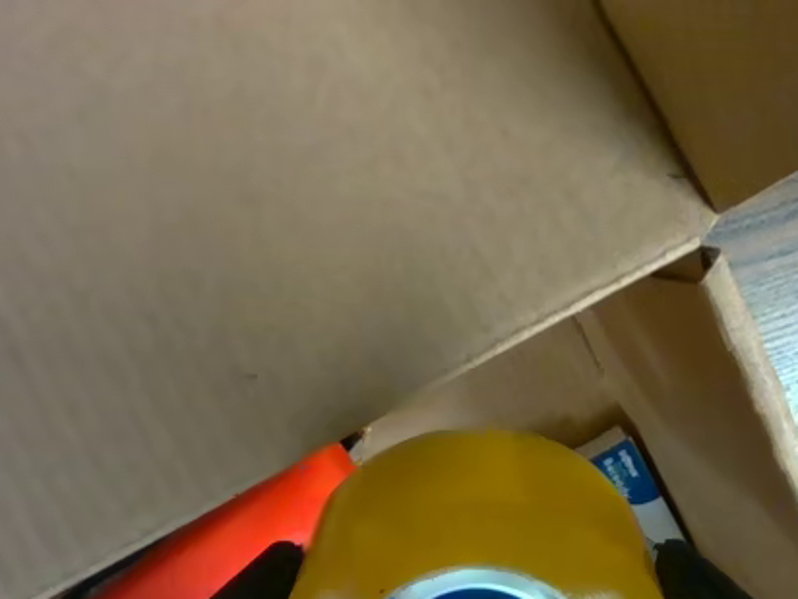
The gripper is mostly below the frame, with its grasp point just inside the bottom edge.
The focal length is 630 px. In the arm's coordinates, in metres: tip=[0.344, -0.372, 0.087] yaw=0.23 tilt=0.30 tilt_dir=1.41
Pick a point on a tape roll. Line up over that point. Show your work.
Tape roll: at (475, 504)
Going straight down, the gripper lands at: (481, 573)
Error right in the picture ≈ -0.003 m
Error up in the picture ≈ 0.019 m
Picture right, in the arm's axes = (cos(yaw), sin(yaw)) = (cos(0.23), sin(0.23)) = (0.974, 0.228)
Picture up, in the arm's axes = (-sin(yaw), cos(yaw)) = (-0.228, 0.974)
Move = error right * picture right + error up * picture up = -0.003 * (0.974, 0.228) + 0.019 * (-0.228, 0.974) = (-0.007, 0.018) m
Goal = tip + move = (0.344, -0.372) + (-0.007, 0.018) = (0.337, -0.354) m
Length of the move = sqrt((-0.007)^2 + 0.018^2) = 0.019 m
Lined up to begin with (within 0.02 m)? 0.019 < 0.02, so yes
